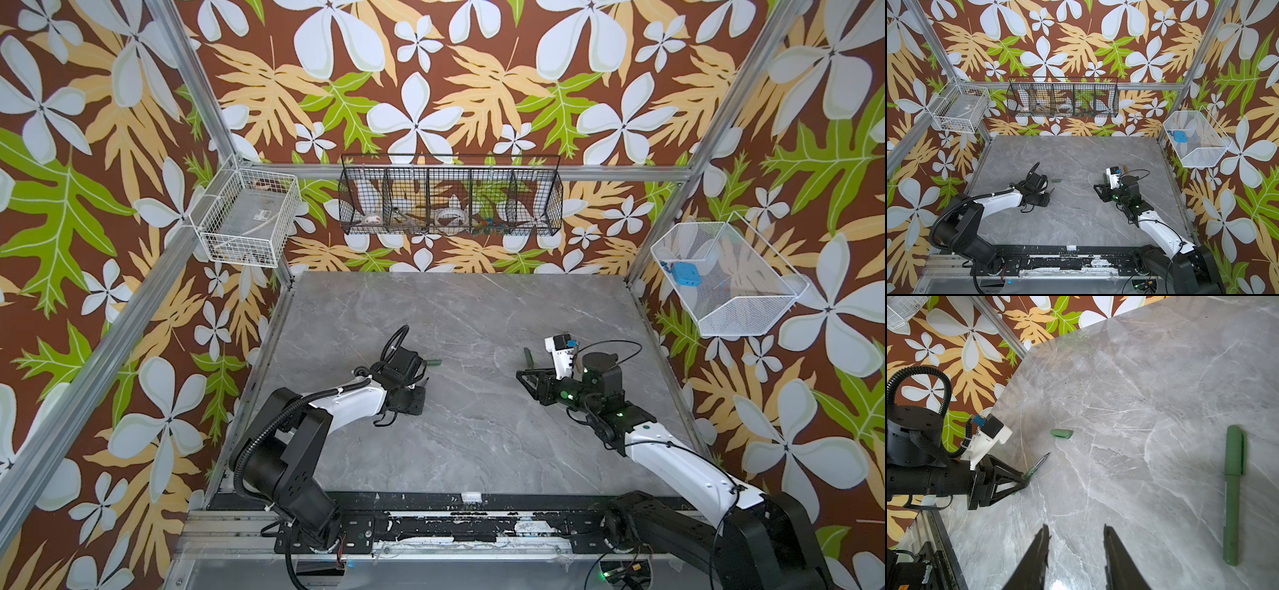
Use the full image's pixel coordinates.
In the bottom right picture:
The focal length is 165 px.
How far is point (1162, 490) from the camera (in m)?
0.213
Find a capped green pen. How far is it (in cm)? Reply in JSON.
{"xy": [1232, 494], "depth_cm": 16.8}
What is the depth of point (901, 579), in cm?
35.4
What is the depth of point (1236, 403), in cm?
21.1
